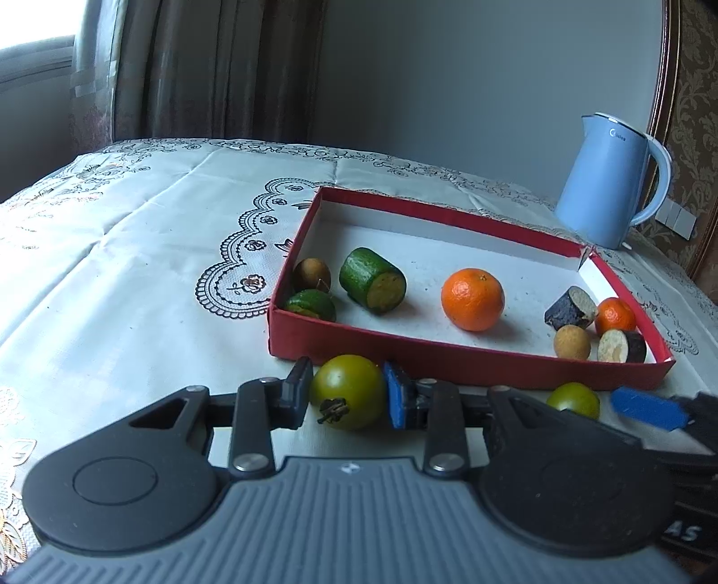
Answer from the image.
1. What distance separates the spot at (374, 372) from the camera?
13.3 centimetres.
2. Distance of the spot at (361, 96) from the lens?
112.4 centimetres.
3. does the camera sit more than 3 centimetres from the spot at (131, 462)
Yes or no?
Yes.
4. Determine whether the spot at (116, 134) or the spot at (268, 499) is closer to the camera.
The spot at (268, 499).
